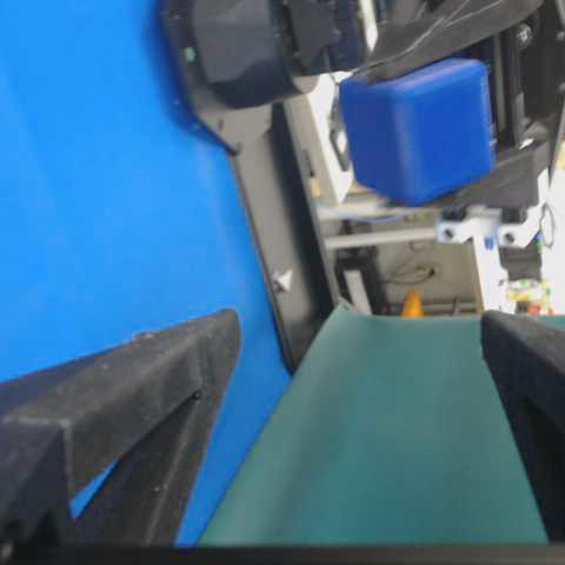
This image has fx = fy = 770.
- Estimate how far from the lens the small dark-blue cube is. I need it in centimetres.
= 24.4
- How wide must the gripper open to fit around the small dark-blue cube? I need it in centimetres.
= 5.1
